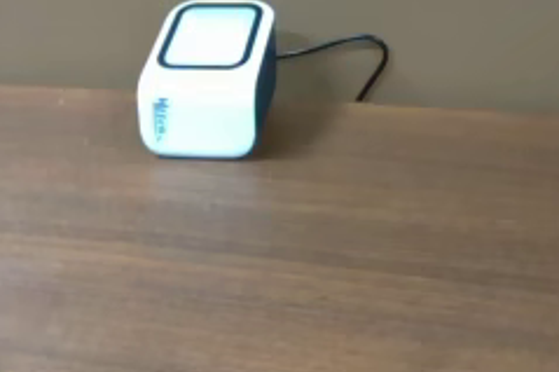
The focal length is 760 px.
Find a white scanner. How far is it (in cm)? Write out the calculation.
Location: (214, 57)
Endpoints: (139, 79), (274, 79)
Size in the image = 274 - 139 = 135 px
Actual size ≈ 10.0 cm
Distance = focal length · actual size / size in the image = 760 · 10.0 / 135 = 56.3 cm
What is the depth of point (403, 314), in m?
0.402
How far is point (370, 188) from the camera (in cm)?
52.2
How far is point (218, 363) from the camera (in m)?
0.373
